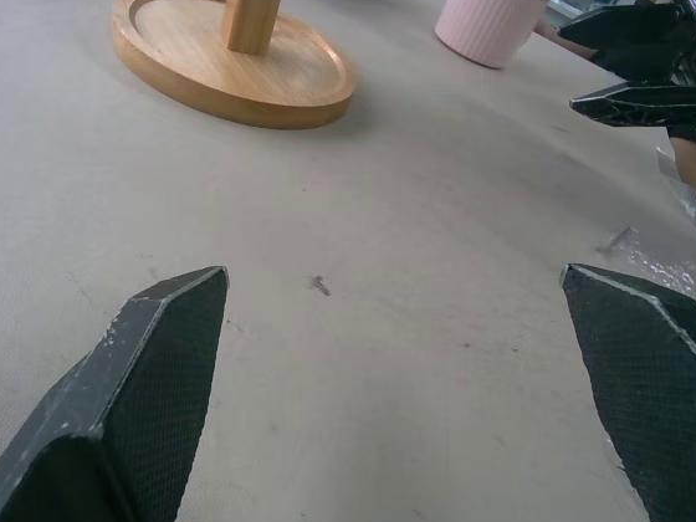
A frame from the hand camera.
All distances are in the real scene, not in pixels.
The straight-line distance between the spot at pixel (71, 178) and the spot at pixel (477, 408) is 168 millimetres.
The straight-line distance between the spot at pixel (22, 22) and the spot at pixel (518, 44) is 391 millimetres.
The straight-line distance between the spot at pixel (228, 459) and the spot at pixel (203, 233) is 85 millimetres.
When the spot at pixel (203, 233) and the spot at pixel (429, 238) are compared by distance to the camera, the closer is the spot at pixel (203, 233).
